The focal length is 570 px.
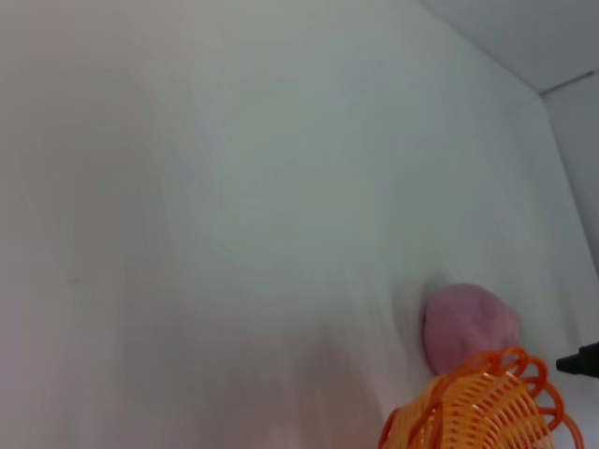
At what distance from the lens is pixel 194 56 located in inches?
10.45

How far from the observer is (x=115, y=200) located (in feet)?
0.689

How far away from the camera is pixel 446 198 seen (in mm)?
441

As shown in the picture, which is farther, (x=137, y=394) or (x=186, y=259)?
(x=186, y=259)

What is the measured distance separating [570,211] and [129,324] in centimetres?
65.8

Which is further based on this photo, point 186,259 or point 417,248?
point 417,248

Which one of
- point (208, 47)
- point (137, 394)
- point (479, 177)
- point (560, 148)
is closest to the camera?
point (137, 394)

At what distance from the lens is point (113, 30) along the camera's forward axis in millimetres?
233

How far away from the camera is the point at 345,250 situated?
1.036 ft

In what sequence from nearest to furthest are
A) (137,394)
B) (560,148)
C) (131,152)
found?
1. (137,394)
2. (131,152)
3. (560,148)

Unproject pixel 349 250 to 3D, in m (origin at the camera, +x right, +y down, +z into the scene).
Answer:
(0.032, 0.013, 0.318)

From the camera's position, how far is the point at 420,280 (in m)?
0.372

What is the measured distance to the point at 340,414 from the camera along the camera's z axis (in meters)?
0.271

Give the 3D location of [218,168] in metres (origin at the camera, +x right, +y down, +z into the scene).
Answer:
(-0.033, -0.026, 0.256)

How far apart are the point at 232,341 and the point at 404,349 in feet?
0.445

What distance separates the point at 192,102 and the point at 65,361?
0.127 m

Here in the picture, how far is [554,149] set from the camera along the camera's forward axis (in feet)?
2.420

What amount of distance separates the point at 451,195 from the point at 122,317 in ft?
1.039

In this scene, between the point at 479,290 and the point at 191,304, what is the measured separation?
0.654ft

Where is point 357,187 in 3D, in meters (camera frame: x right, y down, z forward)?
(0.039, -0.024, 0.345)

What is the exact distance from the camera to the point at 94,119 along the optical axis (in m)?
0.213

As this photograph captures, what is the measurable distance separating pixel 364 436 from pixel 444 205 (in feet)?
0.688

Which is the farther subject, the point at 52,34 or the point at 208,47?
the point at 208,47
